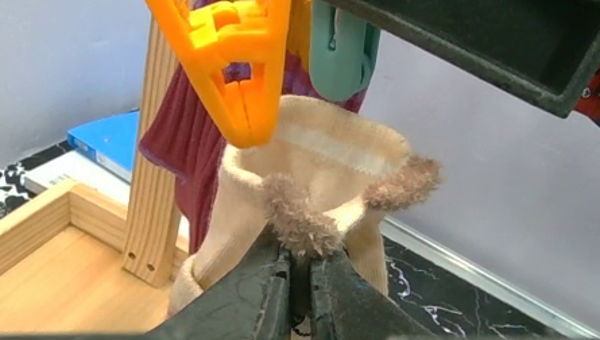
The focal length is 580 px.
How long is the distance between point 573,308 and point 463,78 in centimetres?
29.5

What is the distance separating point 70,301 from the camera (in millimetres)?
526

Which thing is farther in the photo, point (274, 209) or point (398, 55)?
point (398, 55)

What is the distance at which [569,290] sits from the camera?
2.153 feet

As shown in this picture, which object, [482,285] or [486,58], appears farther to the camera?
[482,285]

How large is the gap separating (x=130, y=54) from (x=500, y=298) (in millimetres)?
541

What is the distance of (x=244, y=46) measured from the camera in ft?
0.345

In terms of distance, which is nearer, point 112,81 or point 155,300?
point 155,300

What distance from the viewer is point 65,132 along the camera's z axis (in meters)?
0.719

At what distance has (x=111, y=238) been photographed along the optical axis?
1.911ft

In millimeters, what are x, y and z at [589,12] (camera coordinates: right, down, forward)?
(58, -31, 115)

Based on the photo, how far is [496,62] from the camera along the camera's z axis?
0.411ft

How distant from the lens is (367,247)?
0.136 meters

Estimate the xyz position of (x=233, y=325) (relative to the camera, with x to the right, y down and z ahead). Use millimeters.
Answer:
(-9, 22, 83)

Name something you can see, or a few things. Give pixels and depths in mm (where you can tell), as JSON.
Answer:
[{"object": "maroon sock", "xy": [184, 126]}, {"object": "teal clip", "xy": [343, 54], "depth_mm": 148}]

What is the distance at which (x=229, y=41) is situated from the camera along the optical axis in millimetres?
104

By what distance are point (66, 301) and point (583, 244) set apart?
20.75 inches

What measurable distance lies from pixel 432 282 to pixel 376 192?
1.755 feet
